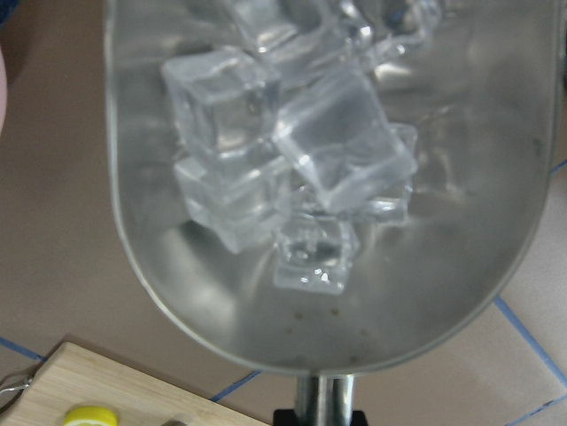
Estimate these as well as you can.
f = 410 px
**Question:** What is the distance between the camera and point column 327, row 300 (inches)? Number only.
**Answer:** 5.6

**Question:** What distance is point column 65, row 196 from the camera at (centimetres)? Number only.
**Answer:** 33.4

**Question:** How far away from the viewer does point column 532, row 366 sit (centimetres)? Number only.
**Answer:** 55.2

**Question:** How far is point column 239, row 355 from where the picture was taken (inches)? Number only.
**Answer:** 4.8

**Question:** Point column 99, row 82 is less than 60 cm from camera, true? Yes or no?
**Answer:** yes

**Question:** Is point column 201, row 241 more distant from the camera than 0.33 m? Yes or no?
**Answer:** no

